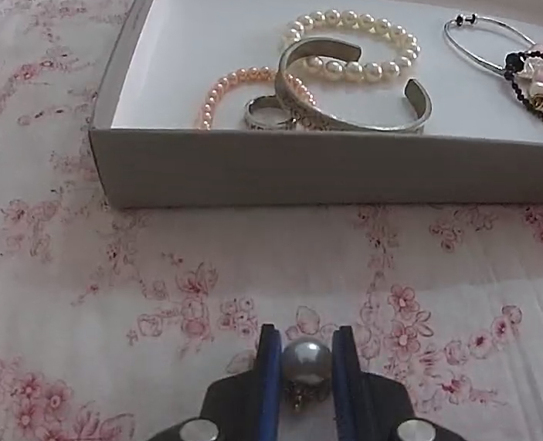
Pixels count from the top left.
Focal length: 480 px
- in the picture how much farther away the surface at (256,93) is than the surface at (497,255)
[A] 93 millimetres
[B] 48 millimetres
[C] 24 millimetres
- [B]
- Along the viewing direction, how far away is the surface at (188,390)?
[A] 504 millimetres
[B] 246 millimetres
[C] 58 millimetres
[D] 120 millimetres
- [D]
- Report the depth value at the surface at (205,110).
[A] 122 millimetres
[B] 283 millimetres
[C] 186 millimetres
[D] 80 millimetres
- [C]
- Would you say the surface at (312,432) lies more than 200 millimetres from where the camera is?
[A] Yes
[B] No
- [B]
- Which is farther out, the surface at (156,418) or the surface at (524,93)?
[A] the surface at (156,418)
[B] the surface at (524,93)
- [B]
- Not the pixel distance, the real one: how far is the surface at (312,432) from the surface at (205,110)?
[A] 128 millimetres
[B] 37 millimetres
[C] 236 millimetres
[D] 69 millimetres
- [A]
